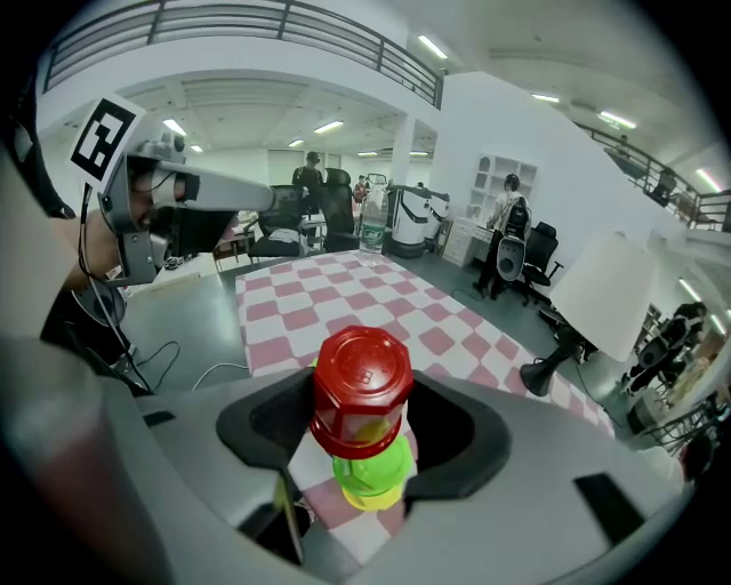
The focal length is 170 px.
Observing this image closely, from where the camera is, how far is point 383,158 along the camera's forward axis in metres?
5.468

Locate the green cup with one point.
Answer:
[374, 461]

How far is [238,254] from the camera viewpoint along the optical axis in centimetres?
205.4

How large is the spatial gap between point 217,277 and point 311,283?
84.82 inches

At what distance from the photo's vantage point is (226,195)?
0.354 feet

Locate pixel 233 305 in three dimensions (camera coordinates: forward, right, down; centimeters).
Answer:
(149.4, -127.9, 18.7)

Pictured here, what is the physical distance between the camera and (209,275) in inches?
73.06

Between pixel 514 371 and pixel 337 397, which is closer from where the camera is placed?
pixel 337 397

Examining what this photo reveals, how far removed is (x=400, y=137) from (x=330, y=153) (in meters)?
4.386

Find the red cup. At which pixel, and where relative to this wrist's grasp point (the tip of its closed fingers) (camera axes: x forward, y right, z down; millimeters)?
(360,383), offset (-37, 6, -11)

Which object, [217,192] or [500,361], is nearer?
[217,192]

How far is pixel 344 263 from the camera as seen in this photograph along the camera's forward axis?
67.7 centimetres

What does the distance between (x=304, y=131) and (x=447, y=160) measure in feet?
13.213

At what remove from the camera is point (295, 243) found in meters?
1.630

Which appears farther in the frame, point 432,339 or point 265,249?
point 265,249

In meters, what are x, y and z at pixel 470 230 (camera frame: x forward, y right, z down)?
(2.360, 1.688, -0.884)

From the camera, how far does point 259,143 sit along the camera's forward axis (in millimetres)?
4292

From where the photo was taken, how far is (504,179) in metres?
1.966

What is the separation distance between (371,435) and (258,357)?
0.321 m
